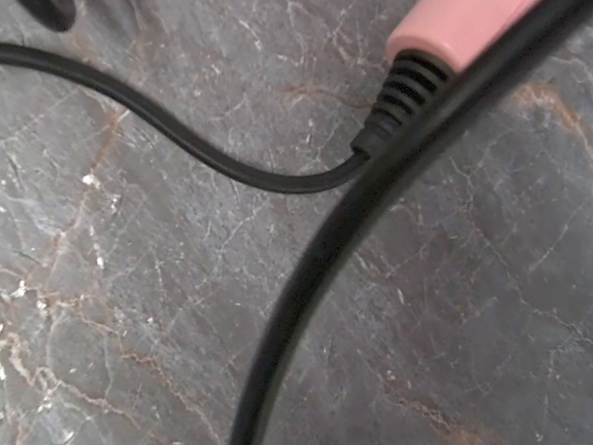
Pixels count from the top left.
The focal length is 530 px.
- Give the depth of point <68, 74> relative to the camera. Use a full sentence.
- The camera is separated from point <68, 74> by 0.13 m.
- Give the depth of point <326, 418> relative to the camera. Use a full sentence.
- The camera is separated from point <326, 418> by 0.17 m.
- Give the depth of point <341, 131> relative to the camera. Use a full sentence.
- The camera is separated from point <341, 131> by 0.17 m.
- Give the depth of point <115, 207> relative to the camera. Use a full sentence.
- The camera is separated from point <115, 207> by 0.14 m.
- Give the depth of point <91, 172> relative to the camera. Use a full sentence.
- The camera is separated from point <91, 172> by 0.14 m.
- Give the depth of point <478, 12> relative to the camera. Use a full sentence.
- The camera is separated from point <478, 12> by 0.15 m.
